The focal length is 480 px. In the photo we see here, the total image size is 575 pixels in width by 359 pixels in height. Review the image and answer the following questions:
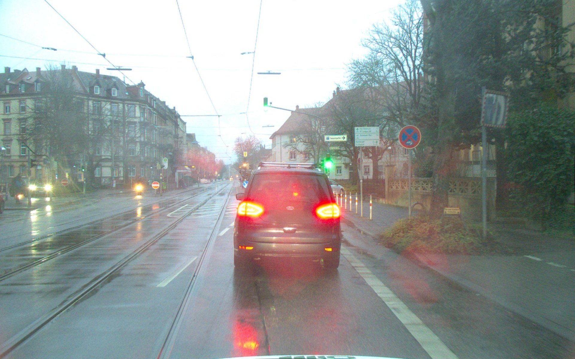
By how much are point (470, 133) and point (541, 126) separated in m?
3.02

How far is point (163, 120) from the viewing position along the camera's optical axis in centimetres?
4224

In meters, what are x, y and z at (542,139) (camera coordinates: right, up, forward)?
(6.44, 0.90, 12.42)

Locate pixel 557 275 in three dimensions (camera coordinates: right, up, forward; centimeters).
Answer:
(425, -151, 775)

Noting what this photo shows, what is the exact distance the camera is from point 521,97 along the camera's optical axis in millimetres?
16035

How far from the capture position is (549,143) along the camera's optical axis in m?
12.5

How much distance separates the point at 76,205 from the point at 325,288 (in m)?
44.6

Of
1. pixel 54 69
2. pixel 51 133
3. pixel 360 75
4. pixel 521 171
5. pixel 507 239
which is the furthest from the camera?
pixel 51 133

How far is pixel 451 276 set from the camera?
835 centimetres

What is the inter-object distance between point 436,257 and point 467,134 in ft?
22.1

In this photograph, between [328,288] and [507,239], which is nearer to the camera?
[328,288]

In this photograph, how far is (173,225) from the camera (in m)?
42.4

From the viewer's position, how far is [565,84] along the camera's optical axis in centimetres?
1682

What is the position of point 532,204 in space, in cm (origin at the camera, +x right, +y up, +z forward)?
(649, -71, 1303)

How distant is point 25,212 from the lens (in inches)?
1064

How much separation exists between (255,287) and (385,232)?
660 centimetres

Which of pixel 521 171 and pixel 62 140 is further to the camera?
pixel 62 140

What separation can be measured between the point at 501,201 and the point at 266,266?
40.2ft

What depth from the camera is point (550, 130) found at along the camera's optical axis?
1236 centimetres

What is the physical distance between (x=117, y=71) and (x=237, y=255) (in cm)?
2936

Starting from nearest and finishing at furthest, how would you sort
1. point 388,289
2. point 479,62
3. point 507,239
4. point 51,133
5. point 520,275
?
point 388,289
point 520,275
point 507,239
point 479,62
point 51,133

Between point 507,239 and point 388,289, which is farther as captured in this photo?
point 507,239

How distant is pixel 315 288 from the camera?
7.56m
